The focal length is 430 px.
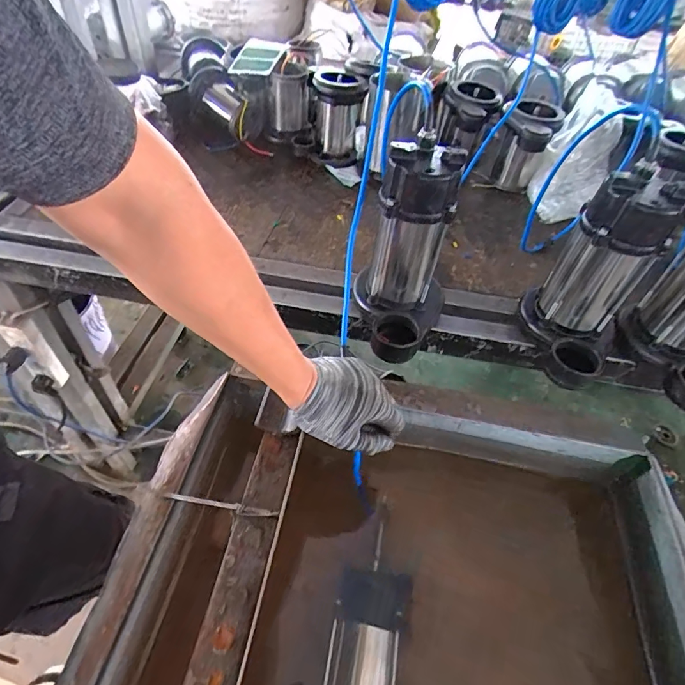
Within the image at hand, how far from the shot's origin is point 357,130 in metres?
0.993

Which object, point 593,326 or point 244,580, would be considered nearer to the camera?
point 244,580

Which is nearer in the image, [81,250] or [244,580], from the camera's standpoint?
[244,580]

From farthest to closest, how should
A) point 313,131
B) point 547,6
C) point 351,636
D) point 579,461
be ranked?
point 313,131
point 547,6
point 579,461
point 351,636

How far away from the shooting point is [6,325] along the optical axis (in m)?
0.786

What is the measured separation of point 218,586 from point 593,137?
103.1 cm

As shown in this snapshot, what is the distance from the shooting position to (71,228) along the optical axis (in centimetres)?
29.0

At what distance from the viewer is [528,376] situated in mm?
683

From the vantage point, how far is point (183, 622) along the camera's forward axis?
2.299 feet

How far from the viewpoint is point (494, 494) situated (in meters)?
0.636

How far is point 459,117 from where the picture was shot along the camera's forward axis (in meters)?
0.911

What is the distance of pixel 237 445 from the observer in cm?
65.1

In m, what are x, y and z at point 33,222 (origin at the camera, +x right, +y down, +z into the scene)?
(-0.538, -0.210, 0.750)

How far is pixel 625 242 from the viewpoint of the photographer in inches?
20.02

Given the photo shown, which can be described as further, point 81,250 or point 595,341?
point 81,250

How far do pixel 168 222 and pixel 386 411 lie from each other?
28.8cm

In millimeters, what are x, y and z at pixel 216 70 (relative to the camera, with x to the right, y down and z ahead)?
(-301, -648, 1027)

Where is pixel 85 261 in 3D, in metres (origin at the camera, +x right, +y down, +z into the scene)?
(-0.406, -0.129, 0.682)

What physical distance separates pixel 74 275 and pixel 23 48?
1.853ft

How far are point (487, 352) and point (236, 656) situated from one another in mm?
508

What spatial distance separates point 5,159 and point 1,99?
29 millimetres

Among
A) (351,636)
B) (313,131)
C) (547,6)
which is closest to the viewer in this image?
(351,636)

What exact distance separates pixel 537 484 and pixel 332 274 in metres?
0.447
